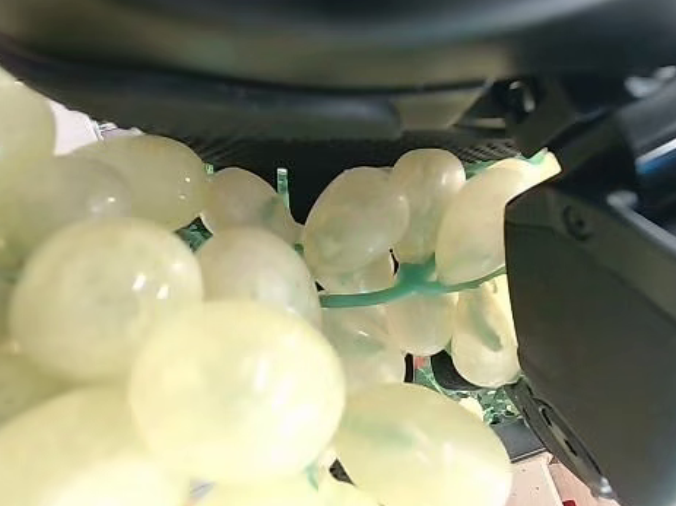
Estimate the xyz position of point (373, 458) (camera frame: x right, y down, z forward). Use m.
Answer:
(0.007, 0.038, 0.078)

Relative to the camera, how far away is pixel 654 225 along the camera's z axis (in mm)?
53

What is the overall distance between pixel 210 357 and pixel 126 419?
15 mm

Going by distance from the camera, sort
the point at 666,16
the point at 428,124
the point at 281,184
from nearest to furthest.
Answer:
the point at 666,16 < the point at 428,124 < the point at 281,184

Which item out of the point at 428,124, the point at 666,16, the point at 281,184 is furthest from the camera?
the point at 281,184

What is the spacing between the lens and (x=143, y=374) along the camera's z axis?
2.47 inches

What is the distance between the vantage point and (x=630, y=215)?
0.176ft

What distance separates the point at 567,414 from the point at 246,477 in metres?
0.060

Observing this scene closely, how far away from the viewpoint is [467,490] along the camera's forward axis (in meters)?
0.077

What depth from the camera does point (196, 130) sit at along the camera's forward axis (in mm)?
65

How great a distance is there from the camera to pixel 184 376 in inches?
2.43

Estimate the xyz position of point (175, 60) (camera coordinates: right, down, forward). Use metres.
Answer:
(-0.019, -0.022, 0.054)

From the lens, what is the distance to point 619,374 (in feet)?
0.210

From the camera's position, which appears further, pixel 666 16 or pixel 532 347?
pixel 532 347

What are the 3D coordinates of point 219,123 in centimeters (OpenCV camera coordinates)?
(-1.6, -1.7, 6.3)

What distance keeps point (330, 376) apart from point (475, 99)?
4.7cm

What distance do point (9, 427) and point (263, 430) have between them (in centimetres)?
3.4

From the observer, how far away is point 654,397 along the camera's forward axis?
60 mm

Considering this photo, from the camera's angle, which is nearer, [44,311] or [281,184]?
[44,311]

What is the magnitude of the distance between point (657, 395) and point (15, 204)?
0.098 metres

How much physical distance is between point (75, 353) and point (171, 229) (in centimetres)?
2.8

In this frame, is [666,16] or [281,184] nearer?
[666,16]

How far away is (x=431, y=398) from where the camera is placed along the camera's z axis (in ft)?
0.278
